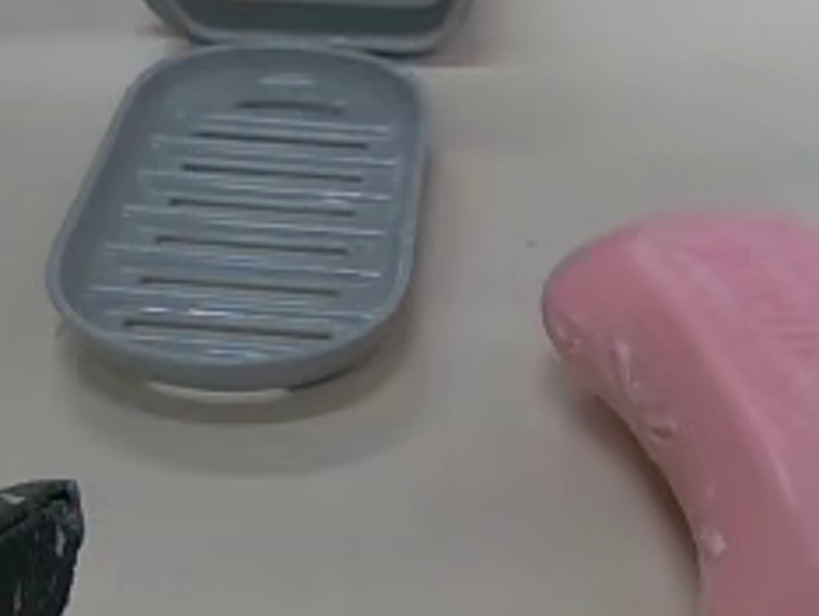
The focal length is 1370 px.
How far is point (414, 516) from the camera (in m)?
0.20
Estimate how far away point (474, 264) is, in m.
0.23
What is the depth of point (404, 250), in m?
0.23
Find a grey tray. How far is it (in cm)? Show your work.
Pixel: (232, 250)
Edges: (78, 198), (416, 236)
Span in the image = sqrt((416 - 78)**2 + (236 - 198)**2) = 340 px
Actual span ~ 5.8 cm
Distance from the camera = focal length * actual span / span in the image = 1370 * 5.8 / 340 = 23.4 cm
